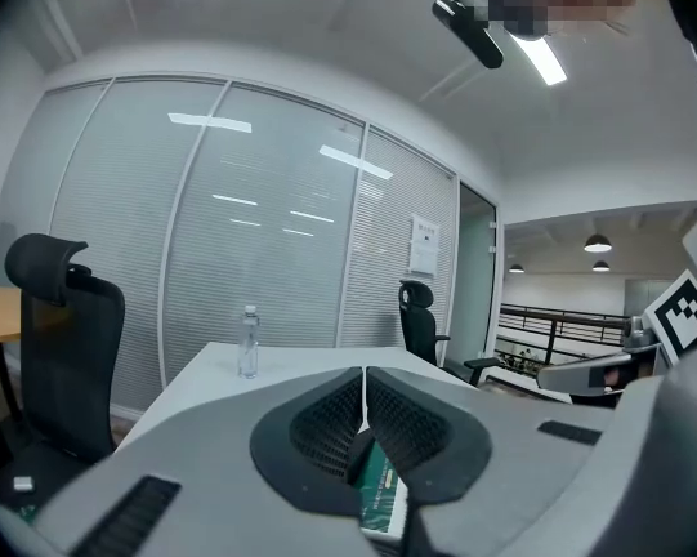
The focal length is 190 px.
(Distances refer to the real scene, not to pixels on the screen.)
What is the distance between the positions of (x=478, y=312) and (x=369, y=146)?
219.1 cm

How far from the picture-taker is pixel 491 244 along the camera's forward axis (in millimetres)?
2106

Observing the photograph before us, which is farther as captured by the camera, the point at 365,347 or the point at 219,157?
the point at 365,347

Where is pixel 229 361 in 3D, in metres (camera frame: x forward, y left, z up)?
(0.639, 0.443, -0.308)

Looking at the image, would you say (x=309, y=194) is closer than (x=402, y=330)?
Yes

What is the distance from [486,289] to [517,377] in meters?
1.320

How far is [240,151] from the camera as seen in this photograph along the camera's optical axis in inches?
39.65

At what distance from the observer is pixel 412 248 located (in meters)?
1.506

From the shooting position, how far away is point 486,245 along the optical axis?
212.0 centimetres

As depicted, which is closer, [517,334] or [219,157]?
[219,157]

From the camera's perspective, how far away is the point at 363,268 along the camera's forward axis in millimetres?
1341

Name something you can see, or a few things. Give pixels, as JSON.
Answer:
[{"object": "tissue pack", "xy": [383, 495]}, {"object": "water bottle", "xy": [249, 342]}]

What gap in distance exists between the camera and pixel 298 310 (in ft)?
3.841

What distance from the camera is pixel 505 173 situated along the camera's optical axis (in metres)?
2.092

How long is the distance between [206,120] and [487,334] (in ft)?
11.057

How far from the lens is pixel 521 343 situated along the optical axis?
2.215m

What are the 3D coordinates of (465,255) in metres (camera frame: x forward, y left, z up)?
(2.117, -1.421, 0.275)

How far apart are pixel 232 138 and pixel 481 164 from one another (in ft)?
8.717
